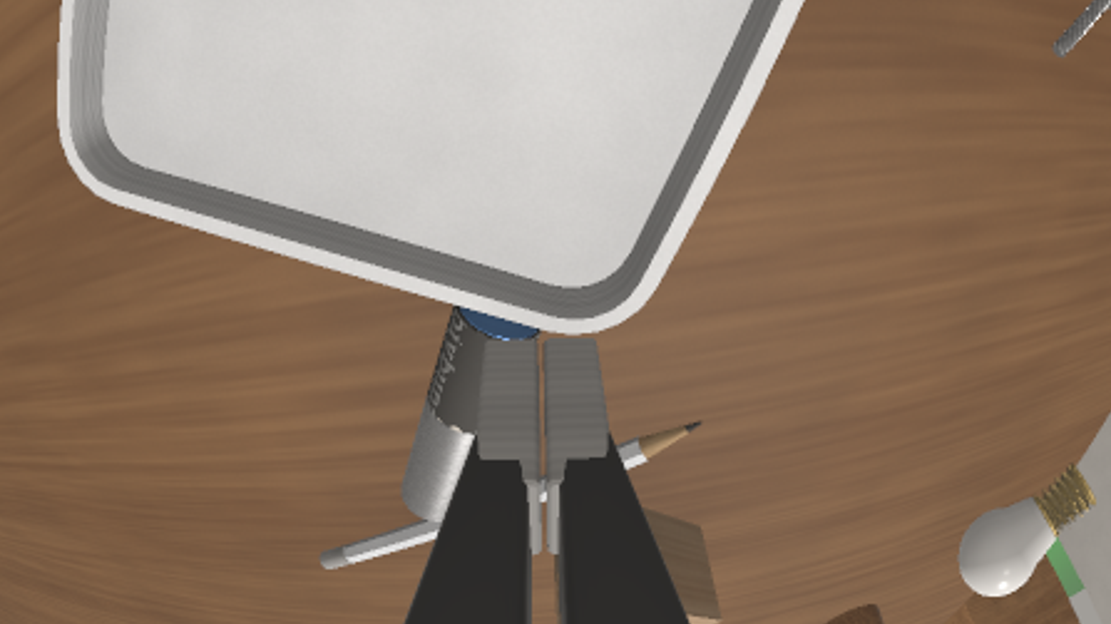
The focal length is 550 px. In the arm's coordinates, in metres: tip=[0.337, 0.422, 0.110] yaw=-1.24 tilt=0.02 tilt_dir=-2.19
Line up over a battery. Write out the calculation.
Battery: at (453, 408)
Where the gripper would land: (538, 296)
Offset right in the picture ≈ -0.018 m
Offset up in the picture ≈ -0.016 m
Picture right, in the arm's axes = (cos(yaw), sin(yaw)) = (cos(-1.24), sin(-1.24)) = (0.325, -0.946)
Picture up, in the arm's axes = (-sin(yaw), cos(yaw)) = (0.946, 0.325)
Move = offset right * picture right + offset up * picture up = -0.018 * (0.325, -0.946) + (-0.016) * (0.946, 0.325) = (-0.021, 0.012) m
Target = tip + move = (0.337, 0.422) + (-0.021, 0.012) = (0.316, 0.434) m
Length of the move = sqrt((-0.021)^2 + 0.012^2) = 0.024 m
Lined up to begin with (within 0.02 m)? 0.024 >= 0.02, so no
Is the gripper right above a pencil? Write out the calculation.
Pencil: at (426, 530)
Where the gripper would land: (538, 296)
Offset right in the picture ≈ -0.036 m
Offset up in the picture ≈ -0.084 m
Picture right, in the arm's axes = (cos(yaw), sin(yaw)) = (cos(-1.24), sin(-1.24)) = (0.325, -0.946)
Picture up, in the arm's axes = (-sin(yaw), cos(yaw)) = (0.946, 0.325)
Move = offset right * picture right + offset up * picture up = -0.036 * (0.325, -0.946) + (-0.084) * (0.946, 0.325) = (-0.091, 0.007) m
Target = tip + move = (0.337, 0.422) + (-0.091, 0.007) = (0.246, 0.429) m
Length of the move = sqrt((-0.091)^2 + 0.007^2) = 0.091 m
Lined up (within 0.02 m)? 0.091 >= 0.02, so no
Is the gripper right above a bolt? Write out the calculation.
Bolt: at (1084, 21)
Where the gripper would land: (538, 296)
Offset right in the picture ≈ 0.131 m
Offset up in the picture ≈ 0.078 m
Picture right, in the arm's axes = (cos(yaw), sin(yaw)) = (cos(-1.24), sin(-1.24)) = (0.325, -0.946)
Picture up, in the arm's axes = (-sin(yaw), cos(yaw)) = (0.946, 0.325)
Move = offset right * picture right + offset up * picture up = 0.131 * (0.325, -0.946) + 0.078 * (0.946, 0.325) = (0.116, -0.099) m
Target = tip + move = (0.337, 0.422) + (0.116, -0.099) = (0.453, 0.323) m
Length of the move = sqrt(0.116^2 + (-0.099)^2) = 0.153 m
Lined up (within 0.02 m)? 0.153 >= 0.02, so no
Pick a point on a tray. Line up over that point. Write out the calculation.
Tray: at (428, 83)
Where the gripper would land: (538, 296)
Offset right in the picture ≈ -0.018 m
Offset up in the picture ≈ 0.046 m
Picture right, in the arm's axes = (cos(yaw), sin(yaw)) = (cos(-1.24), sin(-1.24)) = (0.325, -0.946)
Picture up, in the arm's axes = (-sin(yaw), cos(yaw)) = (0.946, 0.325)
Move = offset right * picture right + offset up * picture up = -0.018 * (0.325, -0.946) + 0.046 * (0.946, 0.325) = (0.038, 0.032) m
Target = tip + move = (0.337, 0.422) + (0.038, 0.032) = (0.375, 0.454) m
Length of the move = sqrt(0.038^2 + 0.032^2) = 0.050 m
Lined up to begin with (within 0.02 m)? 0.050 >= 0.02, so no
